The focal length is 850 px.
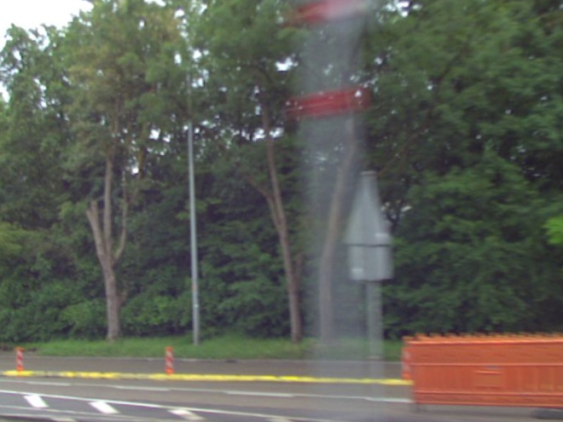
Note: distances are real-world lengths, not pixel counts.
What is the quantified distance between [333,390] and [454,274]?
9874 mm

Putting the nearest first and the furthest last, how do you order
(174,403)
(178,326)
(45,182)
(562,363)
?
1. (562,363)
2. (174,403)
3. (178,326)
4. (45,182)

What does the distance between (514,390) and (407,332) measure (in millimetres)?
16359

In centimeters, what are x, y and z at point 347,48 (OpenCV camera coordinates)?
(15, -38, 219)

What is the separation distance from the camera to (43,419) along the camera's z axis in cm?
1316

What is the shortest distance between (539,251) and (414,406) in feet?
43.9

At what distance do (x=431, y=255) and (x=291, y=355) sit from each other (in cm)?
522

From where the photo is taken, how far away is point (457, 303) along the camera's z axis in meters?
24.7

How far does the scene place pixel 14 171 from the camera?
39.9 m

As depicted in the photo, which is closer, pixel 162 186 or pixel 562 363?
pixel 562 363

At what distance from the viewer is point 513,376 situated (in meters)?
11.8

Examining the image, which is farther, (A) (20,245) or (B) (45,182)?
(B) (45,182)

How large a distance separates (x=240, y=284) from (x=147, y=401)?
17.5 m

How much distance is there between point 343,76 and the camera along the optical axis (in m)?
2.18

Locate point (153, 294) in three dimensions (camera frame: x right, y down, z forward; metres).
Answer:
(-5.04, 3.19, 33.18)

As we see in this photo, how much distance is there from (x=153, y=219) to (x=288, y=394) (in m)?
22.2

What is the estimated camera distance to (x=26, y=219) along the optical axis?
40023mm

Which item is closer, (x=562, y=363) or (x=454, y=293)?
(x=562, y=363)

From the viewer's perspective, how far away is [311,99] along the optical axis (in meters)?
2.20

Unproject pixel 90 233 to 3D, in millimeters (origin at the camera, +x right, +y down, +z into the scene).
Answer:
(-8409, 896, 36844)

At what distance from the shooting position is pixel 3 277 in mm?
36859

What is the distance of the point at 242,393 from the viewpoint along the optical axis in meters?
16.3

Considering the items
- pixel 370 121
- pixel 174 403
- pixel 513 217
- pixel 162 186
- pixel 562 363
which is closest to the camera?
pixel 370 121
